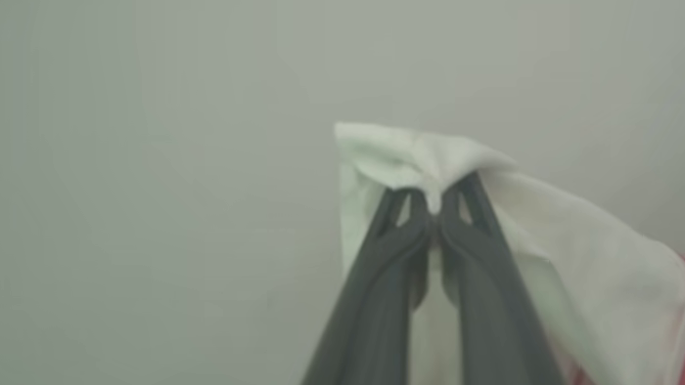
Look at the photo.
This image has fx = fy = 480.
(1) What distance is the spot at pixel (535, 73) from the camera at?
A. 23.0cm B. 9.2cm C. 36.4cm D. 14.5cm
Solution: C.
(2) Which has the lower depth value, the spot at pixel (263, 325) or the spot at pixel (3, 103)?
A. the spot at pixel (3, 103) B. the spot at pixel (263, 325)
Solution: A.
(3) Checking: how far is the spot at pixel (32, 169) from my camera right now?
A. 35.6cm B. 23.7cm
Solution: A.
